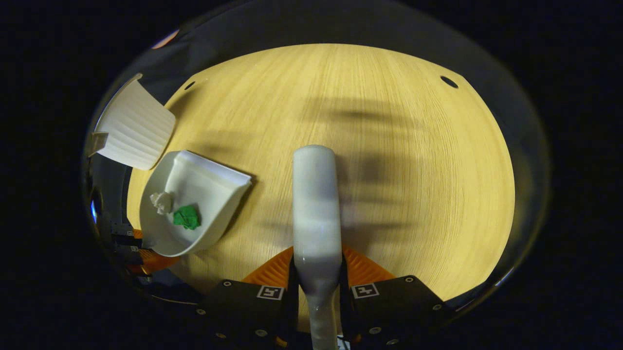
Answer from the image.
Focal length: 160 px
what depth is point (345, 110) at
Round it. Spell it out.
Nineteen centimetres
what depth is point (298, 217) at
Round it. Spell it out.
Eleven centimetres
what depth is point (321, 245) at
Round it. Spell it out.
Ten centimetres
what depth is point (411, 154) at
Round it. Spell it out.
Sixteen centimetres
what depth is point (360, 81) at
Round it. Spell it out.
Nineteen centimetres
